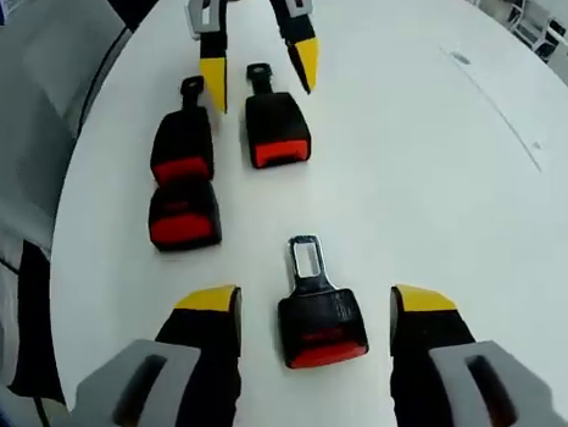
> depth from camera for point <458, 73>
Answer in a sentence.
I'd say 304 millimeters.
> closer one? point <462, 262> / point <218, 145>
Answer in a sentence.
It looks like point <462, 262> is nearer.
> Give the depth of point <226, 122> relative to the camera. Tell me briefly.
Looks like 247 millimeters.
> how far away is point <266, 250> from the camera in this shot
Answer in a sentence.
That's 193 millimeters.
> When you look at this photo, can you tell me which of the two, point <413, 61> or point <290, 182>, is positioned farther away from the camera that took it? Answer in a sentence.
Point <413, 61> is the more distant one.
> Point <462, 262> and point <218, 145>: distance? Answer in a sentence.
My estimate is 251 millimeters.
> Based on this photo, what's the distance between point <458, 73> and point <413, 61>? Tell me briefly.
Roughly 90 millimeters.
